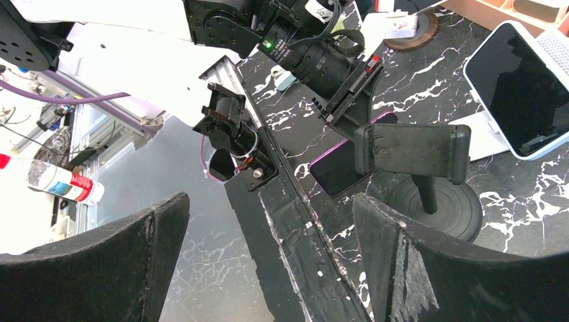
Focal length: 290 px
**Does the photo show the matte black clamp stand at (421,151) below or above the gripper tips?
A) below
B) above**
B

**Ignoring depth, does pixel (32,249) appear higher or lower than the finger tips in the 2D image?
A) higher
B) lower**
B

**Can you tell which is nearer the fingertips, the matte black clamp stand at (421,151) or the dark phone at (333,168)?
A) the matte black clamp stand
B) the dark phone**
A

